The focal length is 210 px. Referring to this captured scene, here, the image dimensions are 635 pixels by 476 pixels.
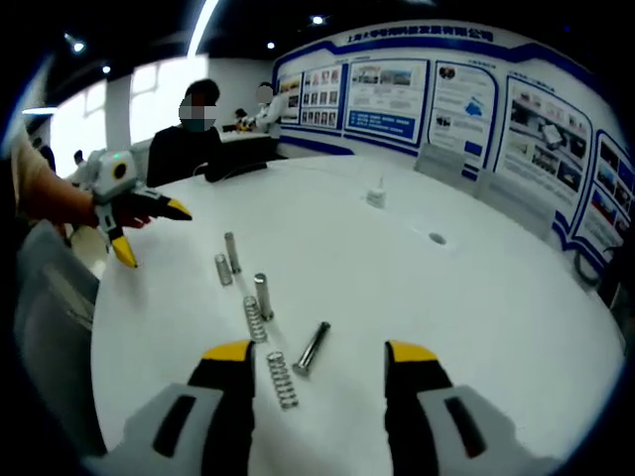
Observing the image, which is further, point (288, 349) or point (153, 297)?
point (153, 297)

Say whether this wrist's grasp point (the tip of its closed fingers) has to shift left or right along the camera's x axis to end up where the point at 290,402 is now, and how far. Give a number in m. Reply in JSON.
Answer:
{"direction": "left", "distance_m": 0.029}

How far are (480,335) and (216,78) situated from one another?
4.853 m

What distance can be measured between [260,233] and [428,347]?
296 millimetres

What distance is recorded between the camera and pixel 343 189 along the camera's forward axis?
55.1cm

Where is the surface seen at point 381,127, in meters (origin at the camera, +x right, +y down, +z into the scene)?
(0.717, -1.391, 2.126)

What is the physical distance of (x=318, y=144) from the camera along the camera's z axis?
3106 mm

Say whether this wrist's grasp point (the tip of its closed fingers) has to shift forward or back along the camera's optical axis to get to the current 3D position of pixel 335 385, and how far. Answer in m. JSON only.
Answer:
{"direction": "forward", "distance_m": 0.026}

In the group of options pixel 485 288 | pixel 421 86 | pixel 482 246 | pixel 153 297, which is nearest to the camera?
pixel 153 297

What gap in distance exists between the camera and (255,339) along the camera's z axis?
0.183 meters

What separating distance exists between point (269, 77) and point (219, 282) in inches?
200.87

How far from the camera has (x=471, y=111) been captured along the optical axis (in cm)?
122.7

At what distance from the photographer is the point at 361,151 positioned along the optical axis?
2511 mm

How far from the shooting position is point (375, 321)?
0.212m

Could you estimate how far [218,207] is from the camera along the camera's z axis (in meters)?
0.415

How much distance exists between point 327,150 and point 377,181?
8.701 ft

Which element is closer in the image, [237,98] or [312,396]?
[312,396]

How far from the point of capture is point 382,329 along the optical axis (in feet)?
0.668

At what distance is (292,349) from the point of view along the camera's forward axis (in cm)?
17.9

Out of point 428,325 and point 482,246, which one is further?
point 482,246

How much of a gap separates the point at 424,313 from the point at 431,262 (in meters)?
0.116

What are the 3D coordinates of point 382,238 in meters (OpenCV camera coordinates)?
(0.108, -0.011, 0.358)

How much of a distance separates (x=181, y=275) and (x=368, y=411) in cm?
27.5

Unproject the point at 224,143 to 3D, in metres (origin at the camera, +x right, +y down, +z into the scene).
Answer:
(-0.287, -0.303, 0.524)

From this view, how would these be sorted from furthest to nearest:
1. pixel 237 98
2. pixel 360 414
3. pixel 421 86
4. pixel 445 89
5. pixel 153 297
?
pixel 237 98 → pixel 421 86 → pixel 445 89 → pixel 153 297 → pixel 360 414

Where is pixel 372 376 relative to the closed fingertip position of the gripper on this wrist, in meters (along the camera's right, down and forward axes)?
(0.043, 0.058, 0.033)

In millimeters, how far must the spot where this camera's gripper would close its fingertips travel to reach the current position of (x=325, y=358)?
65
